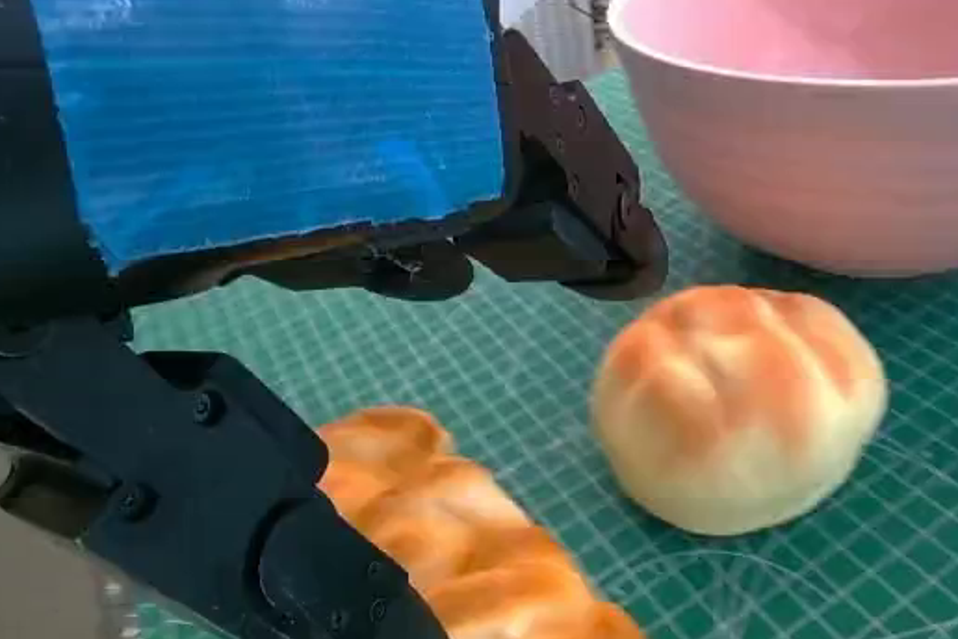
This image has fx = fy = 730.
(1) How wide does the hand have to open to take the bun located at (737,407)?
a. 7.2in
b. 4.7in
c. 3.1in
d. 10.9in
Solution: c
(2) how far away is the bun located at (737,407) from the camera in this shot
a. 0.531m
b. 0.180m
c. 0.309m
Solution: b
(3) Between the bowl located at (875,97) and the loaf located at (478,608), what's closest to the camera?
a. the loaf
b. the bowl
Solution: a
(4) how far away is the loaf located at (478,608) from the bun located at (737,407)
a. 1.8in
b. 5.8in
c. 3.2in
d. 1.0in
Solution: c
